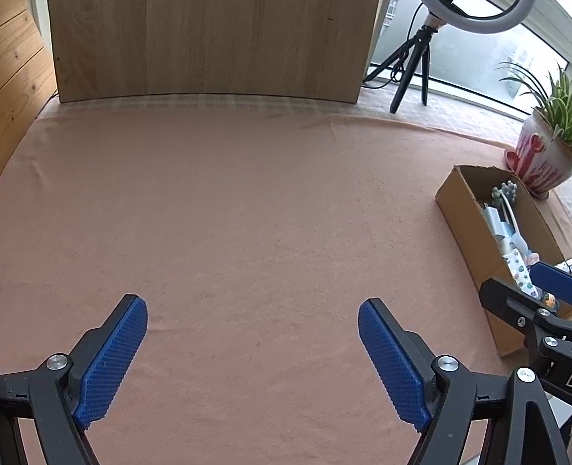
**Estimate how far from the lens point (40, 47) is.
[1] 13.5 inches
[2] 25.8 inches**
[1] 13.5 inches

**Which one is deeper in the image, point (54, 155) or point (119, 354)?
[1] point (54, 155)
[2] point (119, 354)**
[1] point (54, 155)

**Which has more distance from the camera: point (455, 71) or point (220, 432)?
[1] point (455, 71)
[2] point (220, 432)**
[1] point (455, 71)

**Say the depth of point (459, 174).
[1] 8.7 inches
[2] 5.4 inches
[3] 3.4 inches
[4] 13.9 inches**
[4] 13.9 inches

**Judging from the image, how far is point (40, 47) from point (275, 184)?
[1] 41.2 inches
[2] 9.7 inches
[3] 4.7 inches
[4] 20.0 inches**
[4] 20.0 inches

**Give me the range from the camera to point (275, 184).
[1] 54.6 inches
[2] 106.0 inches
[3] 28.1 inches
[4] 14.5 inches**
[4] 14.5 inches

